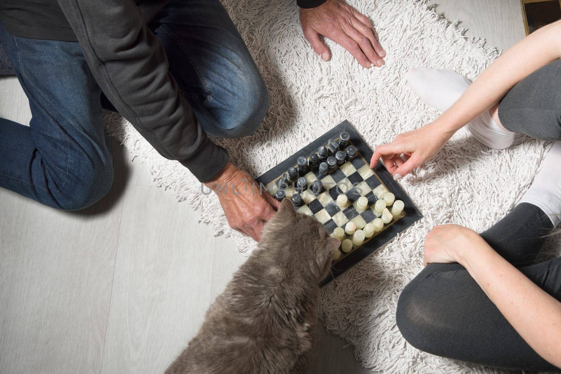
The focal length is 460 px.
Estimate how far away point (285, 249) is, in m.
0.68
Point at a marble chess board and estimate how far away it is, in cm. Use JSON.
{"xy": [352, 199], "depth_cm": 86.6}
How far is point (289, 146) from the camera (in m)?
0.92
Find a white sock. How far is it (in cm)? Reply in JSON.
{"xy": [448, 94], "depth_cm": 88.1}
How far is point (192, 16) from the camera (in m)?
0.84
